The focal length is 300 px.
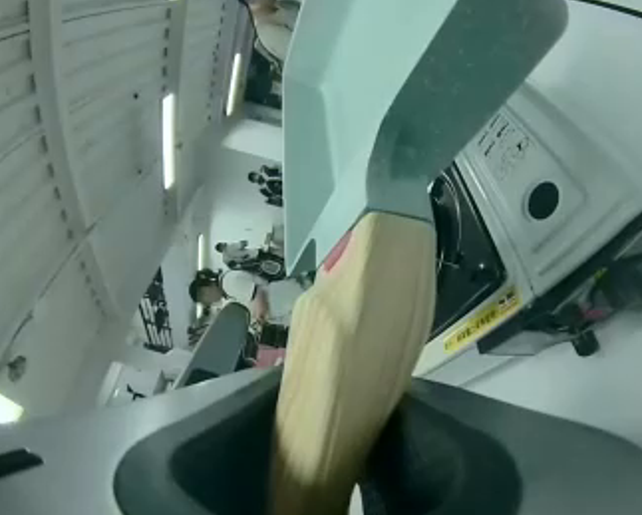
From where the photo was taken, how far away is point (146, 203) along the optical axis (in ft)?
13.33

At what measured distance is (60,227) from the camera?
7.650 feet

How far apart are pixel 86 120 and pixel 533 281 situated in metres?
3.37

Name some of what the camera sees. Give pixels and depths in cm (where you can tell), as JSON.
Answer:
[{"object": "pan", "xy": [406, 42]}, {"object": "handle", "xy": [344, 362]}, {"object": "stove", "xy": [478, 231], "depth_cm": 23.3}]

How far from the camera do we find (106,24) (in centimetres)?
189.0

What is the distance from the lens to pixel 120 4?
6.300 ft

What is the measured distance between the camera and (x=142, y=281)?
4150 millimetres

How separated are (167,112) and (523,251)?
3.74m

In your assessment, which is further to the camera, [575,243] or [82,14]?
[82,14]

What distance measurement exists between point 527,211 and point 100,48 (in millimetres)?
3362

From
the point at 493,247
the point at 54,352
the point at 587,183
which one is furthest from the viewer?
the point at 54,352

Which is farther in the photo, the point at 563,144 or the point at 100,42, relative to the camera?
the point at 100,42

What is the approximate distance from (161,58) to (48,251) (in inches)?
105.87

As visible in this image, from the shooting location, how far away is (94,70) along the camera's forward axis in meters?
2.04

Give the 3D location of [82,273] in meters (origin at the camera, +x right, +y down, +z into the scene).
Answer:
(-2.696, 0.249, 2.905)

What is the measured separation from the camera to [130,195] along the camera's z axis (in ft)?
11.62

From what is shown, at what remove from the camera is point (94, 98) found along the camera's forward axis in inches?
86.94

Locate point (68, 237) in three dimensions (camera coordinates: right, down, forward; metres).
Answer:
(-2.532, -0.130, 2.496)
